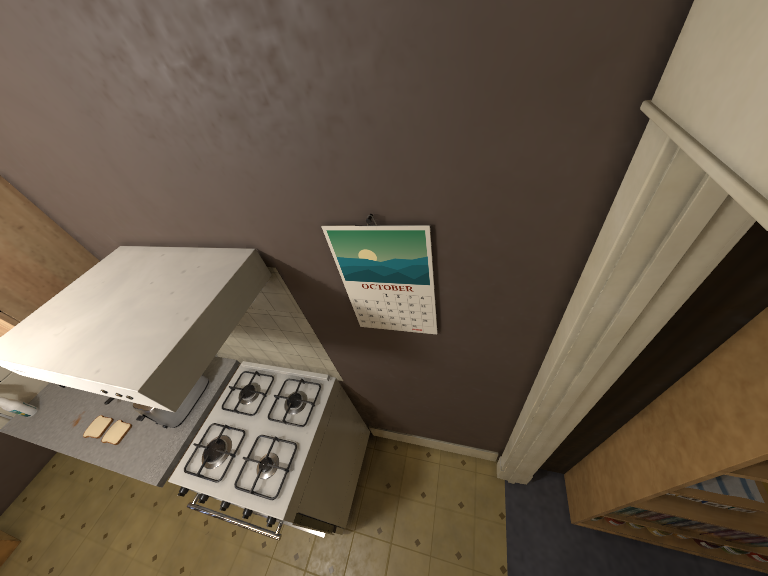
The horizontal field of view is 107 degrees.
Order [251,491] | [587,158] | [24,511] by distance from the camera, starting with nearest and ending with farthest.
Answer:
[587,158] < [251,491] < [24,511]

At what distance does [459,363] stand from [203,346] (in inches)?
33.25

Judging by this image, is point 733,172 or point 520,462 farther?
point 520,462

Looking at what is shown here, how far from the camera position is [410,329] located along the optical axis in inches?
38.84

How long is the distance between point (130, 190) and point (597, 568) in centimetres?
258.9

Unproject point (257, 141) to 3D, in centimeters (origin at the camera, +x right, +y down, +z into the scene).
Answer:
(-27.4, -31.7, 62.1)

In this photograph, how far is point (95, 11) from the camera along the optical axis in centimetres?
51.2

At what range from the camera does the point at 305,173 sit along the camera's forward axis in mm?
651

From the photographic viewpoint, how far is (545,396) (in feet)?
3.014

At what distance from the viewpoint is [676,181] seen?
400mm

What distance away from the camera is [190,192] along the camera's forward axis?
0.779 m

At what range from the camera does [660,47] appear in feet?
1.255

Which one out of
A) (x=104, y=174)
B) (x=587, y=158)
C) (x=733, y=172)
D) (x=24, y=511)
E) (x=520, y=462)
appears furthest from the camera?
(x=24, y=511)

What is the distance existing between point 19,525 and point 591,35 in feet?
13.068

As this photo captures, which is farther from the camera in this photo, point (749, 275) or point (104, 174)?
point (104, 174)

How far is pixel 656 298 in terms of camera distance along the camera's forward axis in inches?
21.60

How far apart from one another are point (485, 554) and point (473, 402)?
981 millimetres

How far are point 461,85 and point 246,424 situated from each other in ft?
5.157

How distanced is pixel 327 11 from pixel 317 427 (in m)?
1.405

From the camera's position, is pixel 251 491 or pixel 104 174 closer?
pixel 104 174

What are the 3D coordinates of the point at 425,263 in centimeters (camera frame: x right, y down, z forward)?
(10.8, -6.4, 74.8)

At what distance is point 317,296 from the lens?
99.6cm

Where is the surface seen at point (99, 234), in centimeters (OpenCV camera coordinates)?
(-102.8, -19.3, 103.7)
